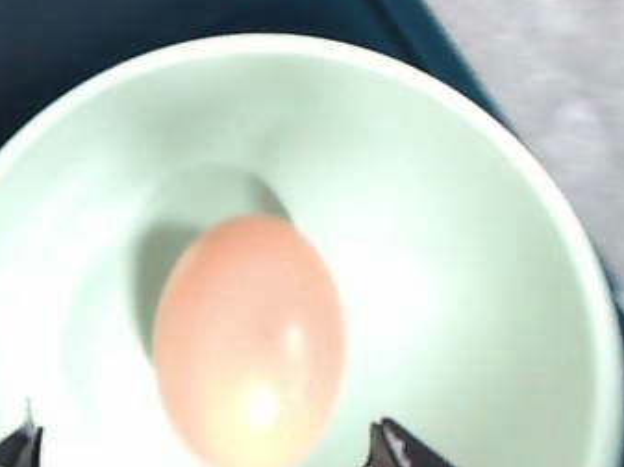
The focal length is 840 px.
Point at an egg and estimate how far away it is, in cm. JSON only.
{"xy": [250, 312], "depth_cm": 18.6}
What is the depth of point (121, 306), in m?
0.214
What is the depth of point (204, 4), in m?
0.223
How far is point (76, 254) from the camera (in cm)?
20.0
